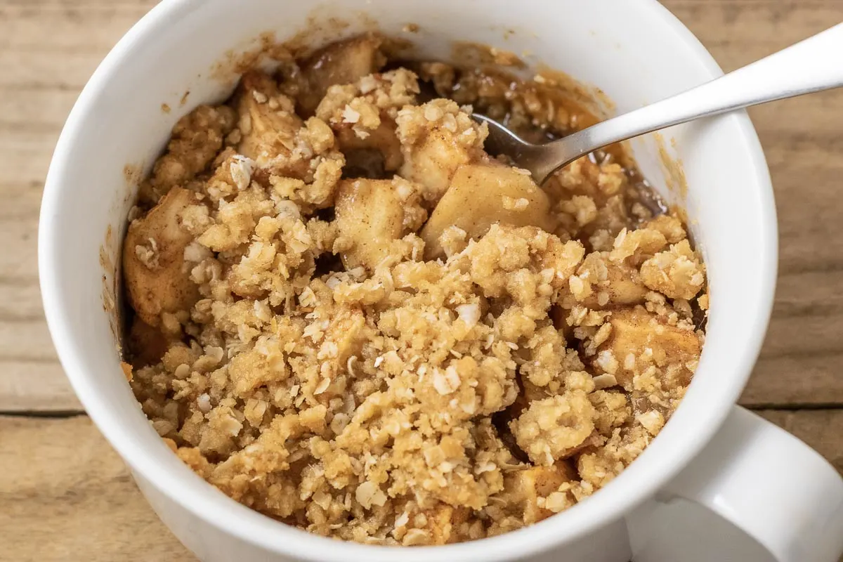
<question>From this vantage point, how far off is the surface at [761, 185]? Say it as you would aloud.</question>
<answer>Sixteen centimetres</answer>
<question>the depth at the surface at [389, 386]? Say it as you would aloud.</question>
<answer>Sixteen centimetres</answer>
<question>Find the distance between the apple crisp dessert seen at [401, 301] and the surface at [761, 185]. Say it as you would aloud.</question>
<answer>Five centimetres</answer>
<question>Give me the direct distance from the surface at [74, 298] to the surface at [782, 326]. Say it as you would aloud.</question>
<answer>Eleven centimetres</answer>
